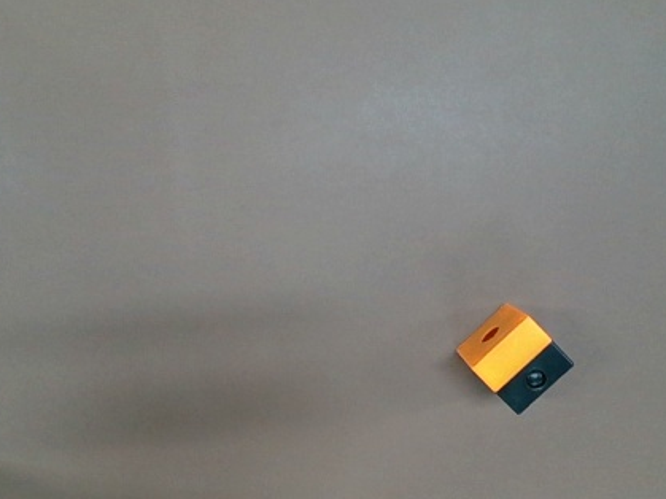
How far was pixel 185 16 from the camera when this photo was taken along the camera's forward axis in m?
0.605

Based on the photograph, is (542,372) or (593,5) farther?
(593,5)

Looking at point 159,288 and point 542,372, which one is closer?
point 542,372

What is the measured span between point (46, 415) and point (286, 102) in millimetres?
415

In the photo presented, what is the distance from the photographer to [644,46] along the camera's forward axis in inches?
23.98

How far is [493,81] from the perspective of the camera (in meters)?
0.611

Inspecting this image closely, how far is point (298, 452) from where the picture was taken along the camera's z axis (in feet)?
2.104

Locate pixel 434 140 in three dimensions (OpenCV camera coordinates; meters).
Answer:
(0.099, -0.105, 0.615)

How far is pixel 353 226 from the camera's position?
62.2 centimetres

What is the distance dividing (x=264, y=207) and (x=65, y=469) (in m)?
0.359

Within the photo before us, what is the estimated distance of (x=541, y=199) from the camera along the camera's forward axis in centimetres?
62.0

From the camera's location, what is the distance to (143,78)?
0.609 metres

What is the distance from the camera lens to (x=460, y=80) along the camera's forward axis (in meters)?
0.611

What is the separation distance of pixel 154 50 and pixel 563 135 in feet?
1.332

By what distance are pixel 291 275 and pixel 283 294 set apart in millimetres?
21

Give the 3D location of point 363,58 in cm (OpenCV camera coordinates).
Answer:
(2.8, -18.3, 60.8)

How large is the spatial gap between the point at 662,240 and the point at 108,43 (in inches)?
22.82

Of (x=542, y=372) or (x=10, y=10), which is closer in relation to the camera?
(x=542, y=372)

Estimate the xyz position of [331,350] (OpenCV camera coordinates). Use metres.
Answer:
(-0.002, 0.105, 0.632)

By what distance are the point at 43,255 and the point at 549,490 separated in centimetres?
58.7

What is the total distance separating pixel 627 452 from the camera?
64.3cm
